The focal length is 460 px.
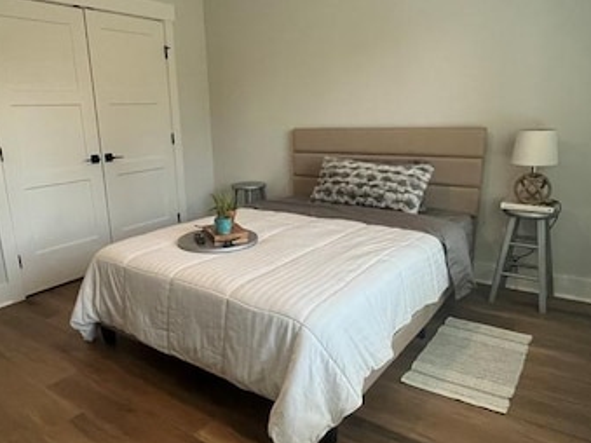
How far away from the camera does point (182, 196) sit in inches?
175

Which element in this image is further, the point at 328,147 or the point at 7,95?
the point at 328,147

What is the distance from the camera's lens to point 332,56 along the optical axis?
3703 mm

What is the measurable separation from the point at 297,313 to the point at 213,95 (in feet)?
11.0

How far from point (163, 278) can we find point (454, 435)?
4.61 feet

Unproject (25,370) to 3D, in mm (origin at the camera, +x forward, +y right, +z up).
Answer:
(2338, -1445, -794)

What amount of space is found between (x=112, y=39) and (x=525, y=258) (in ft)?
11.6

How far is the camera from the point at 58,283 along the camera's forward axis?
351 cm

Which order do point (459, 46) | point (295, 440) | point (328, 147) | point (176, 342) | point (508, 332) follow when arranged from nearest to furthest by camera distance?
point (295, 440), point (176, 342), point (508, 332), point (459, 46), point (328, 147)

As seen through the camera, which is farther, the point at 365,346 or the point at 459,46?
the point at 459,46

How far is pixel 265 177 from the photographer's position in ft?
14.4

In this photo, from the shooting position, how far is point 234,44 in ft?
13.9

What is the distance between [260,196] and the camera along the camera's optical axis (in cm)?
439

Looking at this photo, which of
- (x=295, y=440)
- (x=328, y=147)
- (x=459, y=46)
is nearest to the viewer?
(x=295, y=440)

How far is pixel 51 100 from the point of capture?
3253 mm

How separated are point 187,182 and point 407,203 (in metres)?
2.30

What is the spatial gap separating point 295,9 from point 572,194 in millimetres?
2502

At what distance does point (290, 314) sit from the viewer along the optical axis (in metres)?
1.69

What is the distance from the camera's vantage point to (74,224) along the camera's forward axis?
3542 mm

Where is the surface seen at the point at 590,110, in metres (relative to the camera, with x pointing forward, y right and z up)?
(2.88, 1.77, 0.67)

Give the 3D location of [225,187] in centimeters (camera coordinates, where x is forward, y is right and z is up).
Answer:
(470, -74, 35)

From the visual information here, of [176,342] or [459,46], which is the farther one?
[459,46]

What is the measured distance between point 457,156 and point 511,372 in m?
1.52
